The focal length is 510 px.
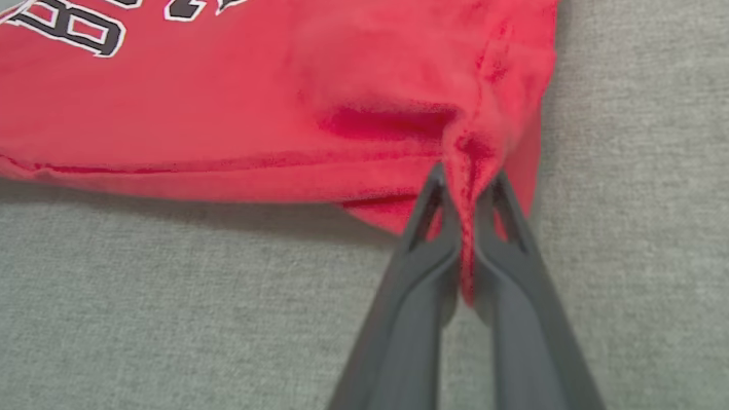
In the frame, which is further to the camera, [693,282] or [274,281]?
[274,281]

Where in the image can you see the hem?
[476,144]

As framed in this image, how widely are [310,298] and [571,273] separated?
0.242ft

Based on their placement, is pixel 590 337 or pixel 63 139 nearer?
pixel 590 337

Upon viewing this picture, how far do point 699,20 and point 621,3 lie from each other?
0.086 feet

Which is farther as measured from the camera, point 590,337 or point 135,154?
point 135,154

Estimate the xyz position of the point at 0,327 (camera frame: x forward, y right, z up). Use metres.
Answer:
(0.211, -0.129, -0.043)

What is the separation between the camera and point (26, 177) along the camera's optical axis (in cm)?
22.1

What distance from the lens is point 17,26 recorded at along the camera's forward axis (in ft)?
0.893

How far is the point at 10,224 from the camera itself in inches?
9.40

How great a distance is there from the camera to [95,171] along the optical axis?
0.672 feet

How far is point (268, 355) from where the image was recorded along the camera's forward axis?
152 millimetres

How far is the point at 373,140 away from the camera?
148 mm

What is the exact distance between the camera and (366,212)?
147mm

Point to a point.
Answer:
[465,196]

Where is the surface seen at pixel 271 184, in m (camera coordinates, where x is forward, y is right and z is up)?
(0.165, -0.028, 0.007)

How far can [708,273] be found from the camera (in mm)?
105

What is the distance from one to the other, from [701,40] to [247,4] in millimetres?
187

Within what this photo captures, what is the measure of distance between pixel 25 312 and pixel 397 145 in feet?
0.507
